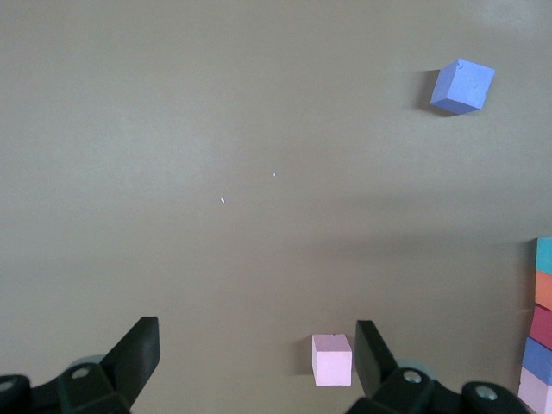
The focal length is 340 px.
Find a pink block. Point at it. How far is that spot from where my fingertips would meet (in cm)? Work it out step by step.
Where the fingertips would meet: pixel (257, 337), depth: about 16.4 cm
Pink block: pixel (333, 359), depth: about 56.4 cm
Ahead = object depth - fingertip depth = 56.4 - 16.4 = 40.0 cm
Right of the fingertips: about 10.3 cm
Down from the fingertips: about 18.9 cm
Total distance = sqrt(ahead^2 + right^2 + down^2) = sqrt(40.0^2 + 10.3^2 + 18.9^2) = 45.4 cm
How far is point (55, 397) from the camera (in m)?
0.10
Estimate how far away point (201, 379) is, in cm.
62.2
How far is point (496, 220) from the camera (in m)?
0.60
